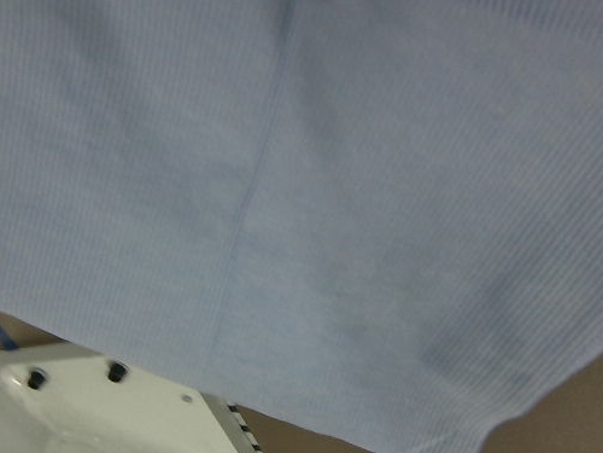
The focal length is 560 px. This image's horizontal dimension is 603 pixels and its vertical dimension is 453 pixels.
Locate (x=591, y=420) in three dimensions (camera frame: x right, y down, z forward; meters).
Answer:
(0.145, 0.097, 0.285)

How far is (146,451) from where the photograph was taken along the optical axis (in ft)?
1.25

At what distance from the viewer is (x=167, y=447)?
37.2 cm

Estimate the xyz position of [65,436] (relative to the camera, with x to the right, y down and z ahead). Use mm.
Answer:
(-168, 150, 391)

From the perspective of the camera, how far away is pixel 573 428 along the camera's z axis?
0.29 meters

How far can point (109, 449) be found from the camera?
1.281 ft

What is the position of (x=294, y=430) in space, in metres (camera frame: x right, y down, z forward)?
(-0.004, 0.122, 0.335)

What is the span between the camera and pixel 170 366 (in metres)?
0.29

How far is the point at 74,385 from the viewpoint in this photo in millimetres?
350

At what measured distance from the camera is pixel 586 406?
279mm

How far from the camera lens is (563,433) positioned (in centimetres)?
29.4

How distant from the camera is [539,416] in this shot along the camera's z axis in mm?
289
